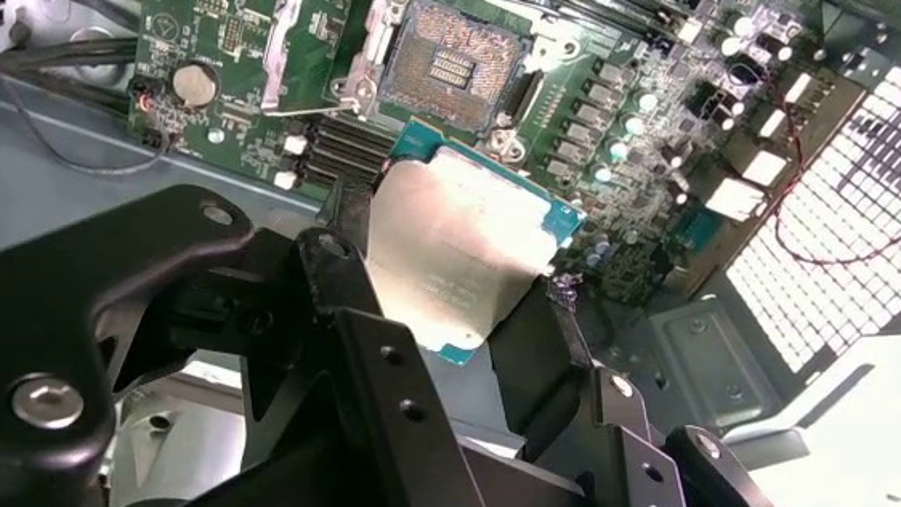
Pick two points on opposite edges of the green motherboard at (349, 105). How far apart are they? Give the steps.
Actual size: about 29.7 cm
Opposite edges: (133, 105), (751, 105)
Size in pixels = 751 - 133 = 618 px
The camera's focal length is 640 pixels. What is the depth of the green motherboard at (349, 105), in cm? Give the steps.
Depth = focal length * actual size / size in pixels = 640 * 29.7 / 618 = 30.8 cm
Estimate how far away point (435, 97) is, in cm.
30.6
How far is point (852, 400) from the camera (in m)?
0.236
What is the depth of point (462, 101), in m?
0.306
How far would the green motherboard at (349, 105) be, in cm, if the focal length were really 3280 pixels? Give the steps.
Depth = focal length * actual size / size in pixels = 3280 * 29.7 / 618 = 157.6 cm
